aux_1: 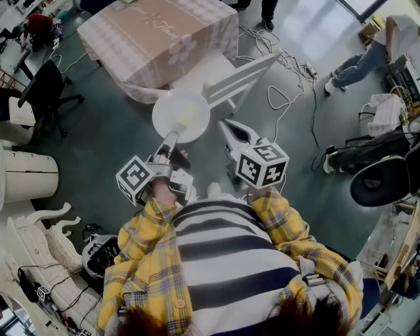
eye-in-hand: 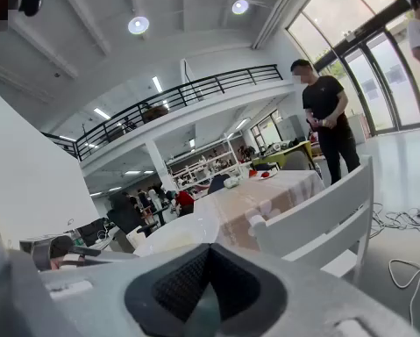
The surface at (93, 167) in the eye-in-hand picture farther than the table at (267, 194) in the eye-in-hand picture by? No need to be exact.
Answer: 2.5 m
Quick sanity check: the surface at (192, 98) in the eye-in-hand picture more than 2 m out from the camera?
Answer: yes
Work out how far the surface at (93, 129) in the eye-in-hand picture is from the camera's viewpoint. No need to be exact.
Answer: 3.3 m
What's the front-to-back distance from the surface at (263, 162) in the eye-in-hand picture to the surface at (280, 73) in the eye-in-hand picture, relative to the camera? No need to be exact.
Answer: 1.7 m
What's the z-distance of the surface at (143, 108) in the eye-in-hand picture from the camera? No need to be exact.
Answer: 3.5 m
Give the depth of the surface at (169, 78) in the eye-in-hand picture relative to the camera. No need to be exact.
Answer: 4.1 m
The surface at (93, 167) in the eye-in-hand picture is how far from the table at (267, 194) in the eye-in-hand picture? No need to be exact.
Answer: 4.5 m
